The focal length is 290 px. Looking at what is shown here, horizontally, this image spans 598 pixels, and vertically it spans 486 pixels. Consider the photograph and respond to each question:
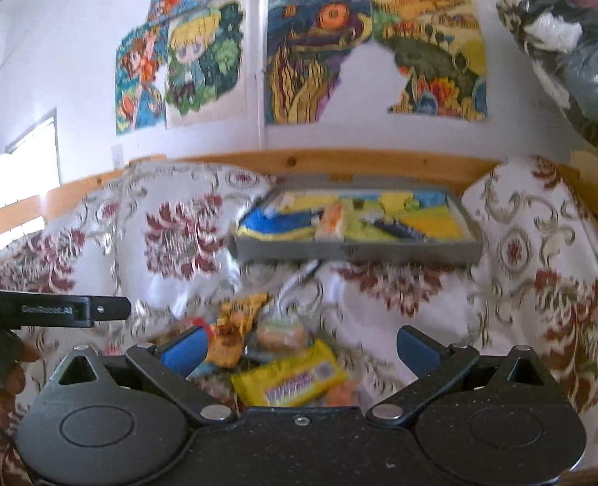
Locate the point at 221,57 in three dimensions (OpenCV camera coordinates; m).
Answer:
(-0.204, -0.490, 0.636)

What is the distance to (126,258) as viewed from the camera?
1.256 feet

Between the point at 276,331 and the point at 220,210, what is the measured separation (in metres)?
0.282

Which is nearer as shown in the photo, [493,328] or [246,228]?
[493,328]

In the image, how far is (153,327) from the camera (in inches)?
12.65

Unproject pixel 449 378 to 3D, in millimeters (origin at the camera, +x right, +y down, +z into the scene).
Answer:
(40, 36, 64)

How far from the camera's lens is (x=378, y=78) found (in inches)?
22.32

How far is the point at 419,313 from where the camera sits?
0.293m

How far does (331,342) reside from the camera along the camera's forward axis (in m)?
0.302

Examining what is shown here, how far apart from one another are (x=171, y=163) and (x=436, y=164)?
549mm

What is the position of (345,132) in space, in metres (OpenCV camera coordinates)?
(0.106, -0.256, 0.633)

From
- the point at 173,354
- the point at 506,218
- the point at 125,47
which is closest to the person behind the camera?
the point at 173,354

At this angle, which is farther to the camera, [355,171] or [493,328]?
[355,171]

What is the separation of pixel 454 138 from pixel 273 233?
0.458m

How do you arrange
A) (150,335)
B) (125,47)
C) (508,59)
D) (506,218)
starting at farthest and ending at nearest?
(125,47) > (508,59) > (506,218) > (150,335)

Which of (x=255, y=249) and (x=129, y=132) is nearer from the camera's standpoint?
(x=255, y=249)

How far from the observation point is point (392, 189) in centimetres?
57.3

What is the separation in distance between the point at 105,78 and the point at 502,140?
1232 mm

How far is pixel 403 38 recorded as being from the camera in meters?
0.511

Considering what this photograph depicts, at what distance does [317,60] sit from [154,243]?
532mm

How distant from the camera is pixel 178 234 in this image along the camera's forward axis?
1.498ft

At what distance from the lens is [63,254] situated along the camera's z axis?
36.5 cm
